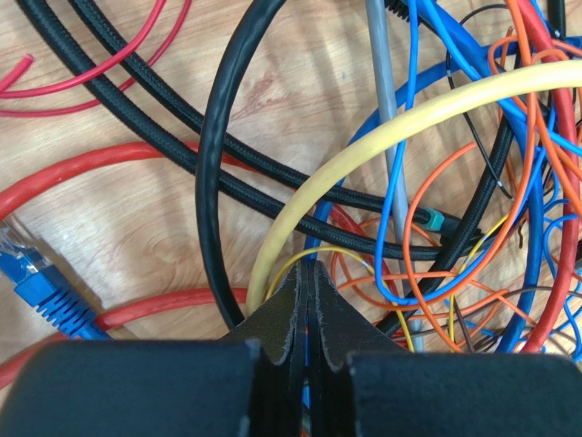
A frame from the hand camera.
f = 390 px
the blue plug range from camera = 11.8 cm
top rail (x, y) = Not in the image
